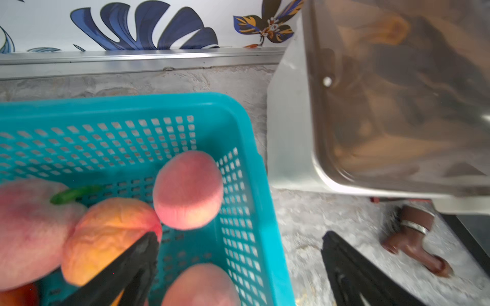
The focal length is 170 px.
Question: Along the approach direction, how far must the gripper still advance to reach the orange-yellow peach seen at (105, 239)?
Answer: 1.2 in.

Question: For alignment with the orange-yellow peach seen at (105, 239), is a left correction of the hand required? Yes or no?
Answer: Yes.

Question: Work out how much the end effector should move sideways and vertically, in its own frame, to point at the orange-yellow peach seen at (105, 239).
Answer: Left 4.3 in, down 1.5 in.

